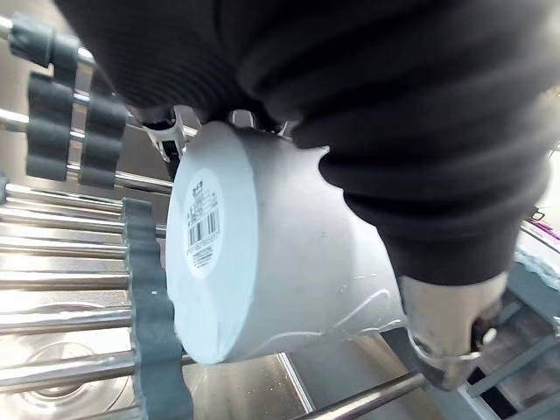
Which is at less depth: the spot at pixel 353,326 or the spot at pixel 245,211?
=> the spot at pixel 245,211
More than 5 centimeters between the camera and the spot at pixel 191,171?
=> yes
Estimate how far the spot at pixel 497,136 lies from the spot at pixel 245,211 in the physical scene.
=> 6.0 centimeters
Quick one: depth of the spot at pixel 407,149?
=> 5.3 centimeters
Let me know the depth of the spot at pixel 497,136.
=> 5.3 centimeters
